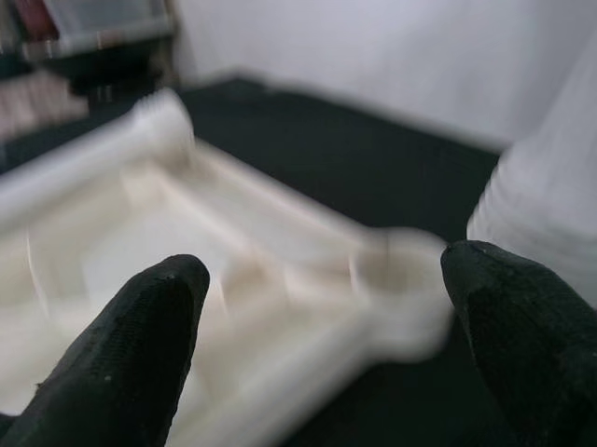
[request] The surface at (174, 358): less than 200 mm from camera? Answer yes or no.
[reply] Yes
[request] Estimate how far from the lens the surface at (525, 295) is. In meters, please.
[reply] 0.069 m
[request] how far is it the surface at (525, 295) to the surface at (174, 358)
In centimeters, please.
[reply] 6.9 cm
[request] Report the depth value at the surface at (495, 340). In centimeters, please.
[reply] 7.5 cm
